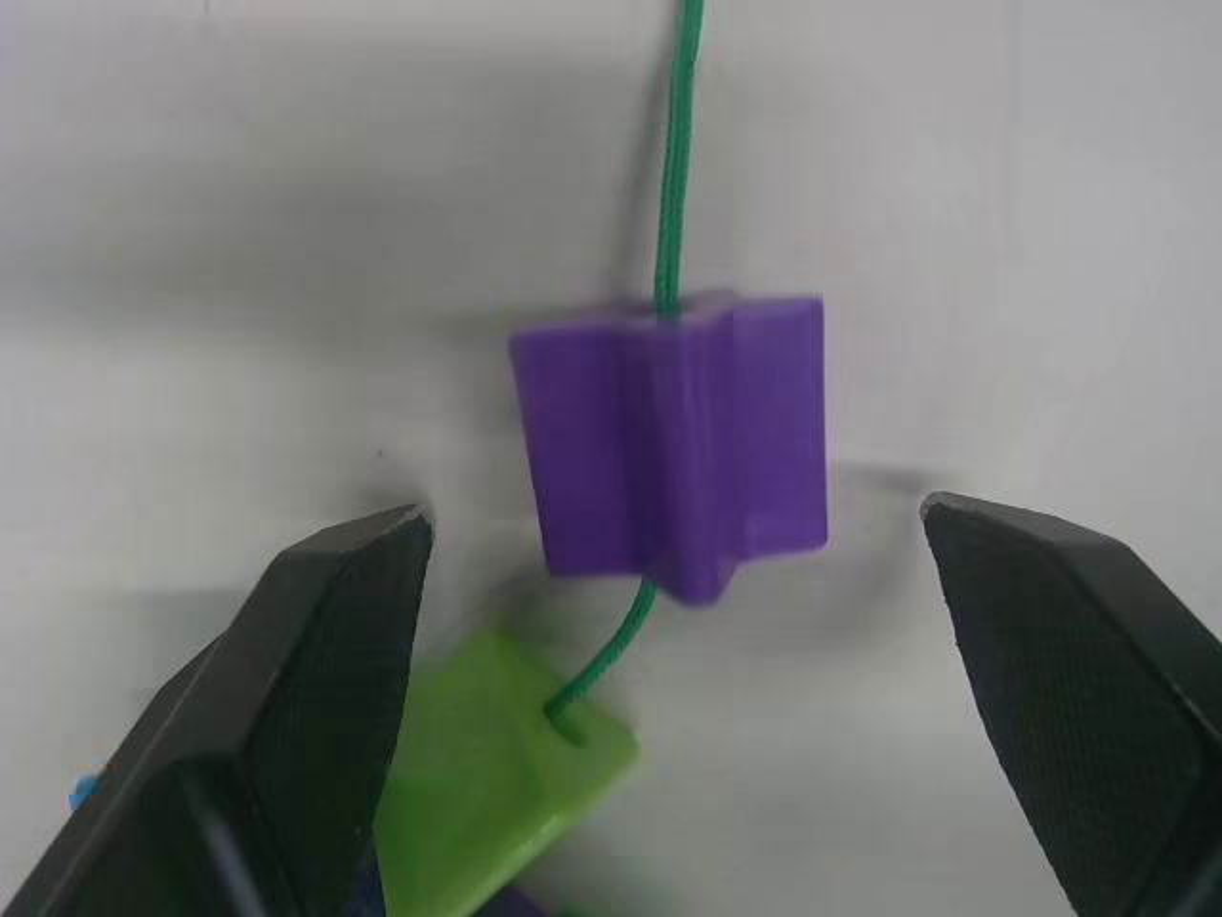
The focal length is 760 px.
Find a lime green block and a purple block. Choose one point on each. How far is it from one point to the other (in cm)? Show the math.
Lime green block: at (489, 782), depth ≈ 8.9 cm
Purple block: at (676, 434), depth ≈ 7.8 cm
Gap in the image plane ≈ 4.6 cm
Depth gap = 8.9 − 7.8 = 1.1 cm
Total distance = √(gap in the image plane² + depth gap²) = √(4.6² + 1.1²) = 4.7 cm
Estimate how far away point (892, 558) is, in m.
0.108
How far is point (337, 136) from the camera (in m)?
0.091
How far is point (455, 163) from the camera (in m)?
0.092
